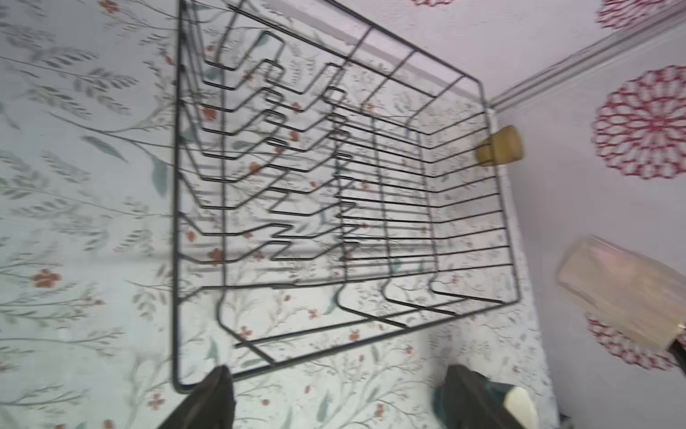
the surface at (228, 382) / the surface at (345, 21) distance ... 55.6 centimeters
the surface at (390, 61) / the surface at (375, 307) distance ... 41.7 centimeters
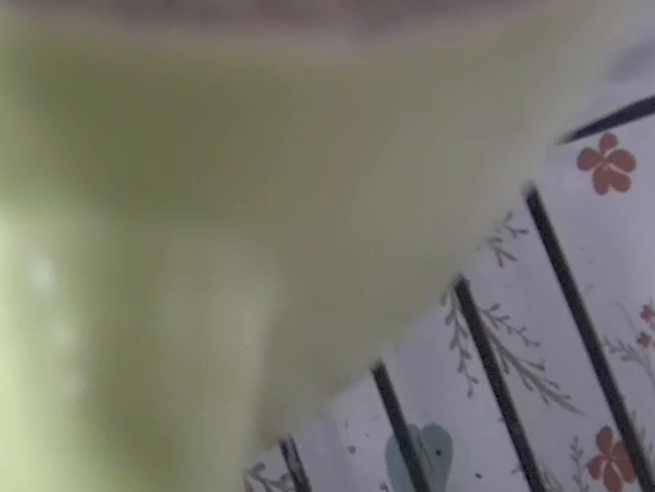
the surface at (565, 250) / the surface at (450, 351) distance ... 4.4 centimeters
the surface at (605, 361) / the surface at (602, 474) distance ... 2.7 centimeters
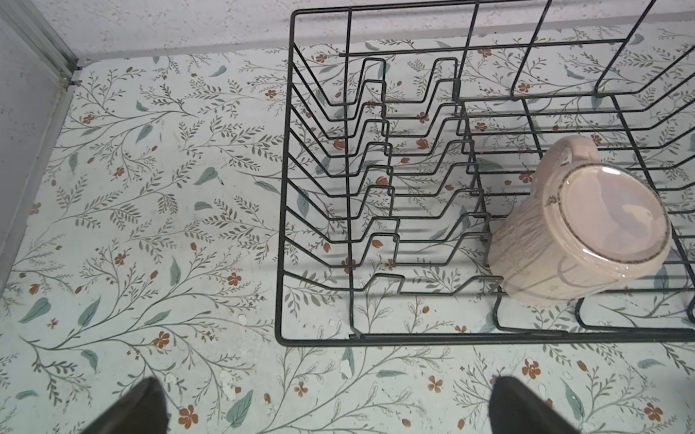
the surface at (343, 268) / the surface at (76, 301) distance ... 29.4 centimeters
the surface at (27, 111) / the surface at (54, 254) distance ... 24.8 centimeters
